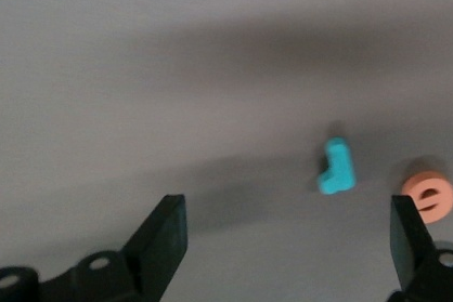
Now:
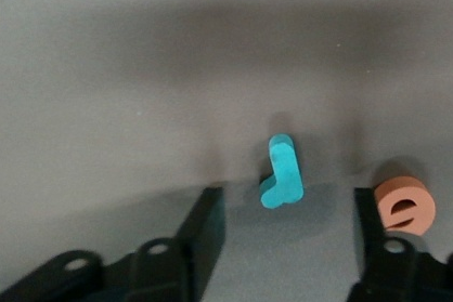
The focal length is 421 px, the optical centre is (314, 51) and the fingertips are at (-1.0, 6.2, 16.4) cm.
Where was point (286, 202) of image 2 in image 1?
[341, 190]
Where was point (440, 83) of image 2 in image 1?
out of view
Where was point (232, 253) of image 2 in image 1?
[296, 230]
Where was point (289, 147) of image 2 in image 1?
[343, 147]
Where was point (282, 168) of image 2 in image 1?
[337, 163]
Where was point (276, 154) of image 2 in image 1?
[333, 152]
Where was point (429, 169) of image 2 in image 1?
[449, 165]
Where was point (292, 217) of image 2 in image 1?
[345, 201]
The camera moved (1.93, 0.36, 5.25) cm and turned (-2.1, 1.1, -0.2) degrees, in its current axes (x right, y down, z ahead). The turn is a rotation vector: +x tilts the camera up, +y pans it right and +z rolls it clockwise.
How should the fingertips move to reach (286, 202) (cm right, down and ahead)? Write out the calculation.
Same point in image 1: (341, 190)
Lens distortion: small
Without the rotation = (341, 190) rotated by (2.1, -1.1, 0.2) degrees = (332, 173)
Disparity in x = 332 - 286 = 46 px
Pixels from centre = 332 - 314 = 18 px
Depth = (focal length * move right - pixels from centre * move ahead) / disparity = (421 * 1.93 - 18 * 5.25) / 46 = (812.53 - 94.5) / 46 = 718.03 / 46 = 15.6 cm
Right of the camera = (x - centre x) * depth / focal length = (286 - 314) * 15.6 / 421 = -1.0 cm
Down from the camera = (y - centre y) * depth / focal length = (202 - 51) * 15.6 / 421 = 5.6 cm
From the fingertips = (right, down, depth) - fingertips = (-1.0, 5.6, 15.6) - (-1.0, 6.2, 16.4) = (0.0, -0.6, -0.8) cm
Between the fingers? yes
